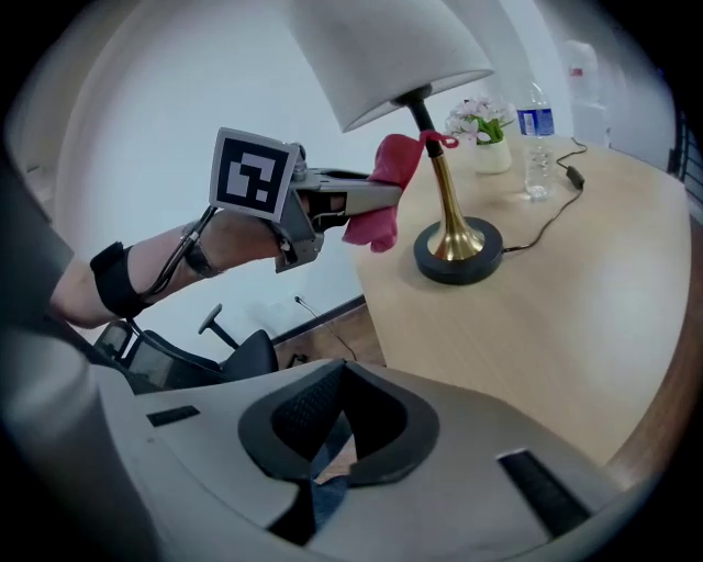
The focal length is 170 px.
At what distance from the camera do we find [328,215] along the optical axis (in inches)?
6.70

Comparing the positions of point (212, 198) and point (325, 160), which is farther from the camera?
point (325, 160)

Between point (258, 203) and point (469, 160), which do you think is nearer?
point (258, 203)

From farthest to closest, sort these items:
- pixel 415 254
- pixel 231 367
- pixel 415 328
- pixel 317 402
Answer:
pixel 231 367 → pixel 415 254 → pixel 415 328 → pixel 317 402

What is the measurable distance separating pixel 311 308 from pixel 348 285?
33.8cm

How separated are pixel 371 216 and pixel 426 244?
4.63 inches

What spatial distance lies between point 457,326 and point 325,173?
9.27 inches

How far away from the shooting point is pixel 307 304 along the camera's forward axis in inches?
46.28

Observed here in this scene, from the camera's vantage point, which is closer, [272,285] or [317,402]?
[317,402]

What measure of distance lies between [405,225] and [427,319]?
0.234 metres

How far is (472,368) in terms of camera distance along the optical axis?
130 millimetres

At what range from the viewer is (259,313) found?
1166mm

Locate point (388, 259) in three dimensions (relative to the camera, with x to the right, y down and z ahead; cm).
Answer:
(7.7, -3.8, 30.4)

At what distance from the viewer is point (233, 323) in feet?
3.884

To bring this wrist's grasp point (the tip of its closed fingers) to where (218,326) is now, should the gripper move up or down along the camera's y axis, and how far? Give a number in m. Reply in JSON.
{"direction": "down", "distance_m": 0.225}

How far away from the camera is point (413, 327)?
0.194 meters

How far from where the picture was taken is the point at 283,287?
1063 mm

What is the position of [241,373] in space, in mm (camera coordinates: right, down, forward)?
(-583, 517, 749)

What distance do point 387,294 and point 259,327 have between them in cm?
132.6

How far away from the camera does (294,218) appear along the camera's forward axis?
0.463 feet

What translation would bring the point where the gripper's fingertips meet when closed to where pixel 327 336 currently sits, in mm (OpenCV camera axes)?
(-140, 377, 1109)

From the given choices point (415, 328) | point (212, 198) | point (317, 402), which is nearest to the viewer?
point (317, 402)

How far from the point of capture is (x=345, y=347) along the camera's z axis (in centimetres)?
108.7

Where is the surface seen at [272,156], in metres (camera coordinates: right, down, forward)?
(-0.054, -0.090, 0.099)

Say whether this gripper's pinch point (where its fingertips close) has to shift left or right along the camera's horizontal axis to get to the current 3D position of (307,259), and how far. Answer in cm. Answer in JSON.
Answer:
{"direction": "left", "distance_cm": 4.3}

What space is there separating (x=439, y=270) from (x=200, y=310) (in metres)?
1.572

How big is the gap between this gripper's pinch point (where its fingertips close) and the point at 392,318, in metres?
0.131
